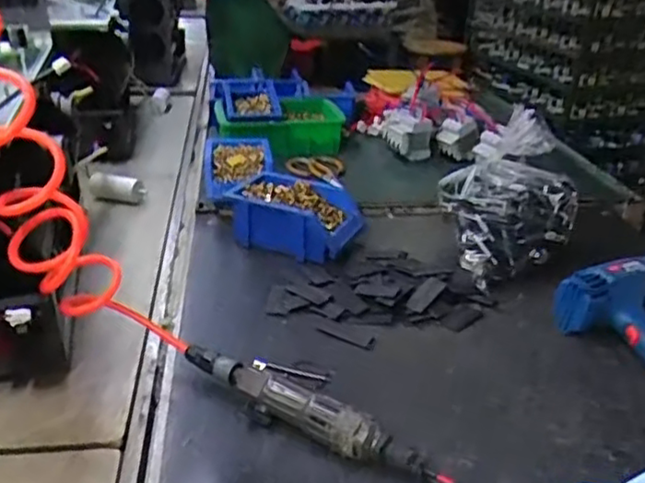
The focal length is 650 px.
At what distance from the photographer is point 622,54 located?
90.98 inches

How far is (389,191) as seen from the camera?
4.107ft

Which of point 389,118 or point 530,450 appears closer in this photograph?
point 530,450

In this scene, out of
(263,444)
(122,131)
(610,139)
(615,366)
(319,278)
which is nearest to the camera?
(263,444)

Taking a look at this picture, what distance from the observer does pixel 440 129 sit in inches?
50.34

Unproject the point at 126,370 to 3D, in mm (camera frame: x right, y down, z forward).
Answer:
(-209, 137, 692)

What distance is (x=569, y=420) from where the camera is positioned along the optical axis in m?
0.643

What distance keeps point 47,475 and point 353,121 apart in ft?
3.296

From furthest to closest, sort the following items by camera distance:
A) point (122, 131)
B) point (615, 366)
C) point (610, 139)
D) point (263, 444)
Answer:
point (610, 139) → point (122, 131) → point (615, 366) → point (263, 444)

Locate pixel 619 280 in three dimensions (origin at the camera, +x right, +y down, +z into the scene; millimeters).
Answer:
(350, 46, 763)

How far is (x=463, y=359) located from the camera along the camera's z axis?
731mm

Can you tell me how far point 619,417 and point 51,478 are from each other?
540 millimetres

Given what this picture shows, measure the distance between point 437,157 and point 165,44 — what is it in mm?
833

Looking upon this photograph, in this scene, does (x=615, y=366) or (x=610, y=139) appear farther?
(x=610, y=139)

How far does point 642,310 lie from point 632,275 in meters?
0.056

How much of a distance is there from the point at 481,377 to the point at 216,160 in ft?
1.803

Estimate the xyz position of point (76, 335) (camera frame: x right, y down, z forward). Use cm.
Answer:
(-27.6, 10.6, 72.8)

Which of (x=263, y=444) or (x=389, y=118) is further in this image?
(x=389, y=118)

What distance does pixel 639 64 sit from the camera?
2359 millimetres

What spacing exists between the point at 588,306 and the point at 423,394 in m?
0.221

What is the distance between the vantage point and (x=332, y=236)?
89.0 centimetres

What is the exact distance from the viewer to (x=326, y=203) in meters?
0.951

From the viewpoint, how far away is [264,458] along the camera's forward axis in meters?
0.583
